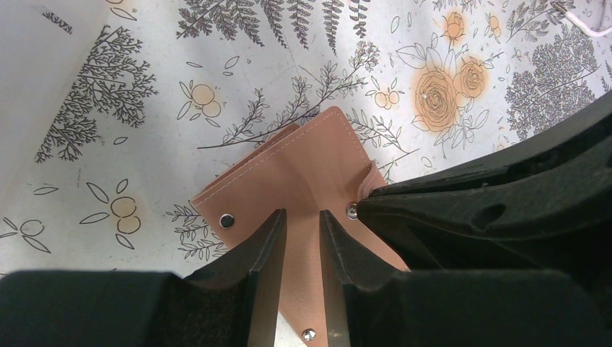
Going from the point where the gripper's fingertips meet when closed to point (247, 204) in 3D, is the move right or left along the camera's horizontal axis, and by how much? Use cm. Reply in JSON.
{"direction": "left", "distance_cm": 2.6}

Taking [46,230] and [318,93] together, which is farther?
[318,93]

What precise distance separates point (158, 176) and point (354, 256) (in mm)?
97

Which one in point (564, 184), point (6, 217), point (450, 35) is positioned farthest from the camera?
point (450, 35)

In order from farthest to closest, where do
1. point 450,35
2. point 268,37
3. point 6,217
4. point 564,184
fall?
1. point 450,35
2. point 268,37
3. point 6,217
4. point 564,184

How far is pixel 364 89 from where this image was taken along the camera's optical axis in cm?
18.6

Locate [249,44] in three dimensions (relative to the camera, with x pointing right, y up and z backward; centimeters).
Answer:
(-2.9, 6.6, -15.5)

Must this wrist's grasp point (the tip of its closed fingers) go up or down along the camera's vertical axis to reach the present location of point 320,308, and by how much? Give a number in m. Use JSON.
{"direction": "down", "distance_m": 0.050}

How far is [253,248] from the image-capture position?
0.095 m

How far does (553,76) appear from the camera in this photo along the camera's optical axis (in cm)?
27.4

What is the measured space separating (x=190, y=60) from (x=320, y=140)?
0.072m

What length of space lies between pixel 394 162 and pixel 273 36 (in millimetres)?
103

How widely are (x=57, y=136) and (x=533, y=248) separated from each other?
0.163 m

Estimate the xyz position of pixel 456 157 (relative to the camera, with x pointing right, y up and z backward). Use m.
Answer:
(0.107, 0.014, -0.222)

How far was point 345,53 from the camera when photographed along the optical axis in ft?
0.588

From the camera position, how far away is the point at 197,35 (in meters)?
0.144

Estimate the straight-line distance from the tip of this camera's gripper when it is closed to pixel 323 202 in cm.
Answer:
1.5

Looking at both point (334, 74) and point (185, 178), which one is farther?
point (334, 74)

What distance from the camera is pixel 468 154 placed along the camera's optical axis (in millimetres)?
227

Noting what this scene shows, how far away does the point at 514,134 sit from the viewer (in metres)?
0.251

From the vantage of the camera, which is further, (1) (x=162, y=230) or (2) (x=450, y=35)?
(2) (x=450, y=35)

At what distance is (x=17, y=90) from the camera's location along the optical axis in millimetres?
116

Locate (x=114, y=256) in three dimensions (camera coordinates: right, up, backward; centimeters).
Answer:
(-8.3, -3.4, -13.2)

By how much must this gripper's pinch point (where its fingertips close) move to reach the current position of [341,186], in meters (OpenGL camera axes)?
(0.020, 0.013, -0.013)

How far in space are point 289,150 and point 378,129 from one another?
2.68 inches

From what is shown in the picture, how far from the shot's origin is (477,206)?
0.279 feet

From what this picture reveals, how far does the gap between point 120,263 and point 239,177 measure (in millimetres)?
63
